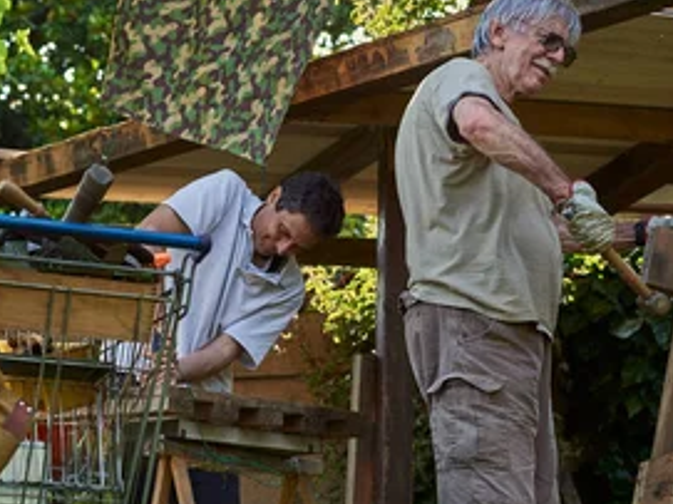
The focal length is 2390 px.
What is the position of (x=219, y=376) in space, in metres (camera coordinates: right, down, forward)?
(-0.35, 0.37, 7.09)

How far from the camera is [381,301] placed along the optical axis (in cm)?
868

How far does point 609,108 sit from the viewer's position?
937 cm

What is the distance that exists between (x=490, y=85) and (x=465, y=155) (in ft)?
0.62

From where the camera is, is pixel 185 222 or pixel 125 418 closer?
pixel 125 418

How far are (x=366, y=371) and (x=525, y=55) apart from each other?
261cm

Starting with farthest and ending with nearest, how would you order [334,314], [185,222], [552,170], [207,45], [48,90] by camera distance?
[48,90]
[334,314]
[207,45]
[185,222]
[552,170]

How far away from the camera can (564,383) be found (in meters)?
10.5

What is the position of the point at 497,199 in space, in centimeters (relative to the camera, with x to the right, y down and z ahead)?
(41, -13, 602)

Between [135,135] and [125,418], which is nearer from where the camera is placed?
[125,418]

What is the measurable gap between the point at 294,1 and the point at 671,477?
8.19 feet

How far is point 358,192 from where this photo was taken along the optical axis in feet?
36.3

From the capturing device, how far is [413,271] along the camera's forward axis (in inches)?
241

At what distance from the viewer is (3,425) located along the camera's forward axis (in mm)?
5305

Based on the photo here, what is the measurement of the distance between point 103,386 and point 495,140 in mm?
1155

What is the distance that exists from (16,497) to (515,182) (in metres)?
1.49

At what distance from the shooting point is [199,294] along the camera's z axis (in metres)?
7.11

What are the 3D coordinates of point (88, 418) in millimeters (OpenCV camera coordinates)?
(-617, 413, 5921)

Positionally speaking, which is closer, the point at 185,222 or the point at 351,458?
the point at 185,222

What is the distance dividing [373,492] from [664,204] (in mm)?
3655

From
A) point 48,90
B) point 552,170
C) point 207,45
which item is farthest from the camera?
point 48,90

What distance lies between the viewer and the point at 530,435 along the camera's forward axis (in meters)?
5.95

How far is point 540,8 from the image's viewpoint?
6.15m
